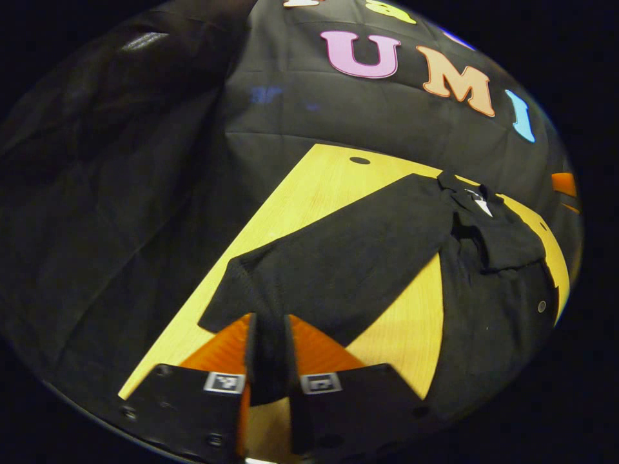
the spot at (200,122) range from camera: 48.1 cm.
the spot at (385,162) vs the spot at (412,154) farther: The spot at (412,154).
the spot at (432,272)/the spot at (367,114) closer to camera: The spot at (432,272).
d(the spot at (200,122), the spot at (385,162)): 56.0 cm.
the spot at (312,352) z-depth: 8.9 cm.
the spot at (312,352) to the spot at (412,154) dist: 80.7 cm.
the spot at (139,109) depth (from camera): 23.5 cm.
